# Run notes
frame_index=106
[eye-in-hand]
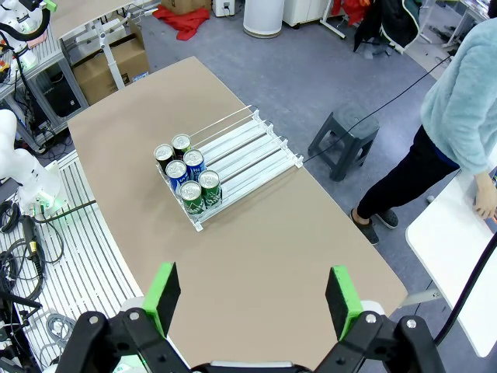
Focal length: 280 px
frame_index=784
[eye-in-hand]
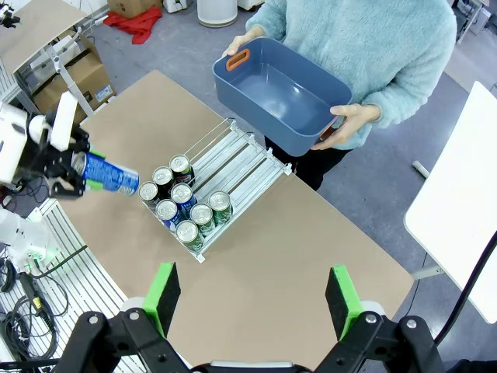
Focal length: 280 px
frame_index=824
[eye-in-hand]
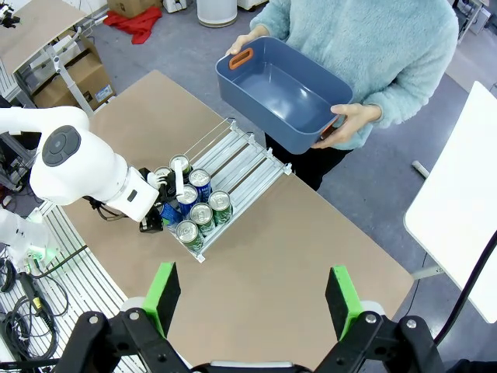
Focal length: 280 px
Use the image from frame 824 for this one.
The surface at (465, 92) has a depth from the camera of 2325 mm.
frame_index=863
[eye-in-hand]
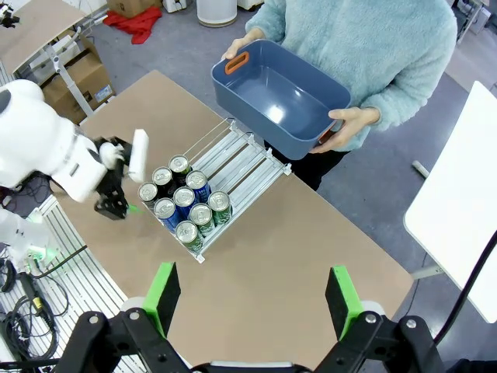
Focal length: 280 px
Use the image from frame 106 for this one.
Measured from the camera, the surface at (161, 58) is 2338 mm away.
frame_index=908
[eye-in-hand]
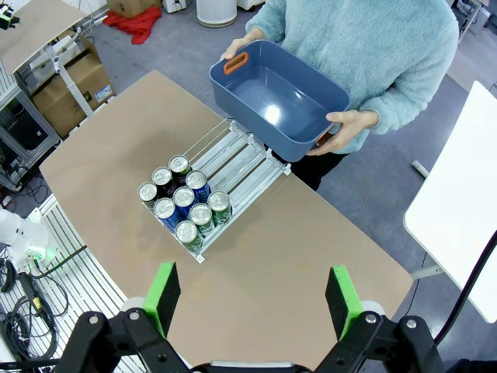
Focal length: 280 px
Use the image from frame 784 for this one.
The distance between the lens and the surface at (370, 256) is 742 mm.
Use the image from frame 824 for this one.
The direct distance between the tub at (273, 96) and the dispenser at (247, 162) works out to 228 mm.
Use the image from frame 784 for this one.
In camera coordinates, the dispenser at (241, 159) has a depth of 842 mm.
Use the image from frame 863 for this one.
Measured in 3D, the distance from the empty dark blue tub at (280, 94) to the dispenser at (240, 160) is 245 mm.
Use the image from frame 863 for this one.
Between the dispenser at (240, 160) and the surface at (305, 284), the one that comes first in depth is the surface at (305, 284).
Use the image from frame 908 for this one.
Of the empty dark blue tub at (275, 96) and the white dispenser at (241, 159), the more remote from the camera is the white dispenser.
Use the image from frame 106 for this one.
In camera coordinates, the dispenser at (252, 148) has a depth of 871 mm.
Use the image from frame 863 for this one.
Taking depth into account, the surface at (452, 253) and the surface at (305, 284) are 550 mm apart.
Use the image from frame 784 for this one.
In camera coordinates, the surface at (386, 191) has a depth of 1821 mm.
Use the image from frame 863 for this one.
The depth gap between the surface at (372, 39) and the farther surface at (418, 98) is 83 mm.
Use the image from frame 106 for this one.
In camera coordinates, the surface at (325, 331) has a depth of 643 mm.
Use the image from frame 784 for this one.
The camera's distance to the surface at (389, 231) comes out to 1715 mm.
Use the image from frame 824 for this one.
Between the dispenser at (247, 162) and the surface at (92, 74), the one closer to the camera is the dispenser at (247, 162).
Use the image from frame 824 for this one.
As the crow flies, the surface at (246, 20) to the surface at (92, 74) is 1605 mm.
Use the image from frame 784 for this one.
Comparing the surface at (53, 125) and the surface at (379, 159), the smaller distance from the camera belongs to the surface at (53, 125).
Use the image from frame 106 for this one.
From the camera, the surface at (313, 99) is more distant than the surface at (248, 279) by 1491 mm.
